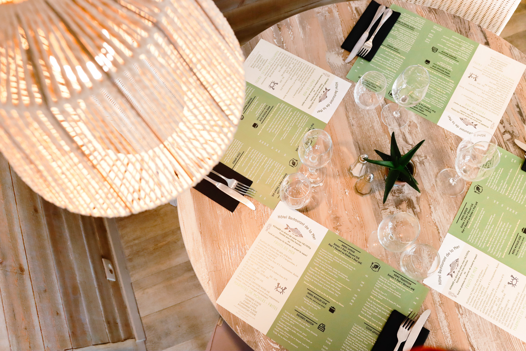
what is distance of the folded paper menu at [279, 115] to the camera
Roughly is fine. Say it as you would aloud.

One hundred six centimetres.

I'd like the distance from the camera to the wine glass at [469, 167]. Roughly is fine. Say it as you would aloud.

Ninety-seven centimetres.

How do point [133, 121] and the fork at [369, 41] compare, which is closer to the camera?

Point [133, 121].

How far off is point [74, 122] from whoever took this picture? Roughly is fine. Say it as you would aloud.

Forty-three centimetres.

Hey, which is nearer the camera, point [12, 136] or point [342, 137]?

Point [12, 136].

